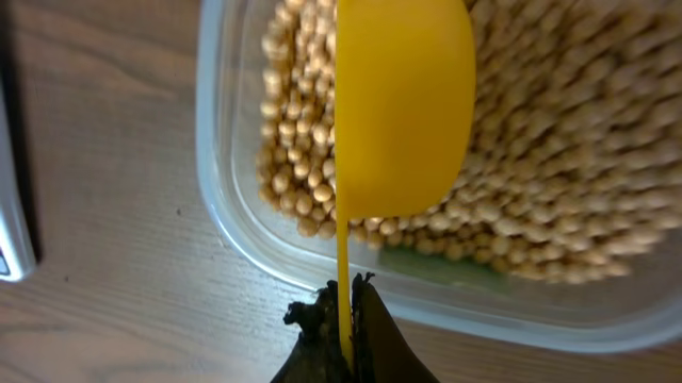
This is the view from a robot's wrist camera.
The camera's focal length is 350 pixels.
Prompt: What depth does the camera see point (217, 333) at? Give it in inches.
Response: 9.0 inches

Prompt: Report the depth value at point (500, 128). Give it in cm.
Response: 12.0 centimeters

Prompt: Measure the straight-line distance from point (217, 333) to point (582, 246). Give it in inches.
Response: 8.4 inches

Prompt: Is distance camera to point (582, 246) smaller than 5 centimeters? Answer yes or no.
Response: No

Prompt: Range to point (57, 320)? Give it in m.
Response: 0.249 meters

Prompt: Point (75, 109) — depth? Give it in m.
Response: 0.188 meters

